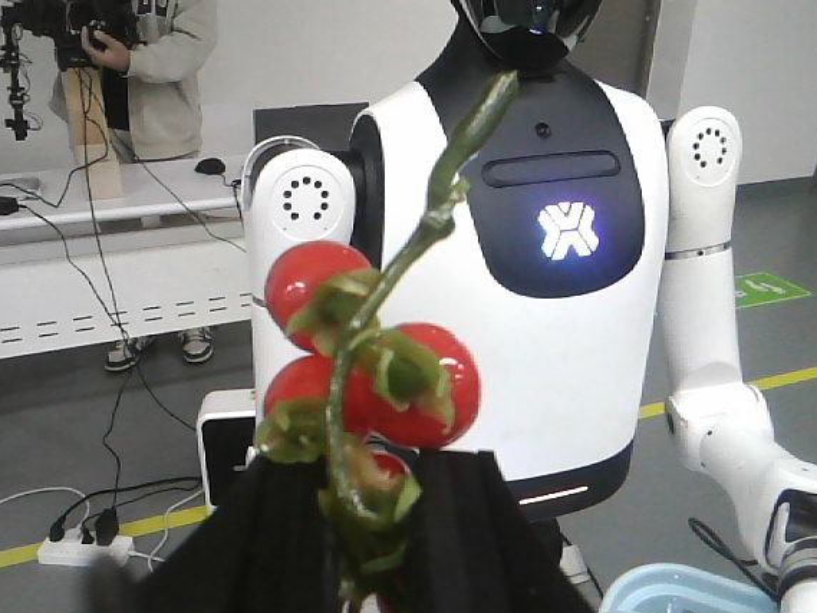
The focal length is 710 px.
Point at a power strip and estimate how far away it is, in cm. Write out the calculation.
Position in the image: (68, 551)
Opposite edges: (39, 547), (132, 547)
Apparent span = 132 - 39 = 93 px
Real span ≈ 23.0 cm
Distance = focal length × real span / apparent span = 710 × 23.0 / 93 = 175.6 cm
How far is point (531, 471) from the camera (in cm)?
70.3
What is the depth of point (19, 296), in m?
2.007
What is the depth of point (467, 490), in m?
0.107
